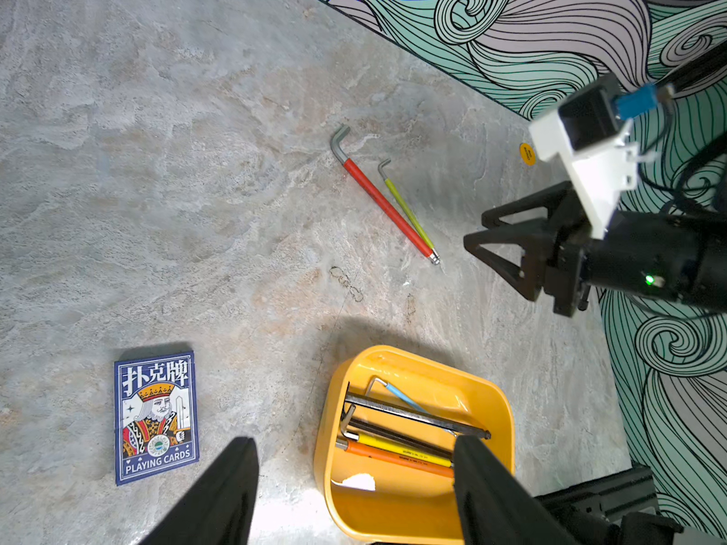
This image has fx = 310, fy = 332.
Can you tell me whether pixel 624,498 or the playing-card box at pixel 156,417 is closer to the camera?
the playing-card box at pixel 156,417
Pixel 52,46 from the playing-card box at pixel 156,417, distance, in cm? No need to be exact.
36 cm
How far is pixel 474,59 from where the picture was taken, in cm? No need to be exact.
62 cm
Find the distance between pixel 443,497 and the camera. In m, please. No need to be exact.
0.38 m
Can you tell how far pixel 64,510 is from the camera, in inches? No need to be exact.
9 in
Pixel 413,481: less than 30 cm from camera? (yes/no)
no
